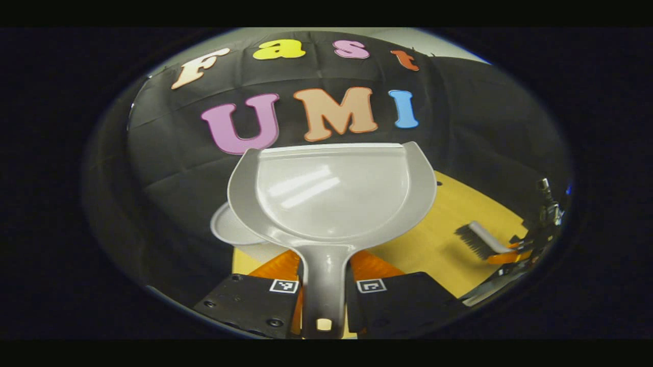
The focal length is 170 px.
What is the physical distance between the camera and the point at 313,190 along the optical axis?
0.170m

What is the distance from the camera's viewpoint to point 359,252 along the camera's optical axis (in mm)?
114

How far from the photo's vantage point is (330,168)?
0.584 ft

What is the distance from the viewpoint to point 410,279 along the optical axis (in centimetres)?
6.6

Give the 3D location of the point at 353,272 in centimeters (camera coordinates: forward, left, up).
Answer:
(8.6, -1.7, -6.0)

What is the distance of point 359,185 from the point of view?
0.168m

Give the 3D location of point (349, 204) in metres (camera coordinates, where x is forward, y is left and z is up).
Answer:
(0.160, -0.024, -0.020)

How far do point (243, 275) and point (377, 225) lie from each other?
0.123m

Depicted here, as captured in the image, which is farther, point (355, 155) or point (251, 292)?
point (355, 155)

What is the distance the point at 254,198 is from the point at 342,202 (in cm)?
9.3

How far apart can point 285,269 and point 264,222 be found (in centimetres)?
6.5

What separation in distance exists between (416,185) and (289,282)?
0.149 meters

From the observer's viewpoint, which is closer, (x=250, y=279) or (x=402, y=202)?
(x=250, y=279)

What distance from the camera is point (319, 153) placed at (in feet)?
0.594

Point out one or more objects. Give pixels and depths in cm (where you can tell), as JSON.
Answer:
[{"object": "table", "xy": [444, 224]}, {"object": "white bin", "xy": [226, 232]}, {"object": "broom", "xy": [477, 240]}, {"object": "grey dustpan", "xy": [331, 194], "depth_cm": 16.7}]

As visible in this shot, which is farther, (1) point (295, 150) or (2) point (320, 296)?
(1) point (295, 150)

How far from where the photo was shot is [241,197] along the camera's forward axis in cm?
14.8

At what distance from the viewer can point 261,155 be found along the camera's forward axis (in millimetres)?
188
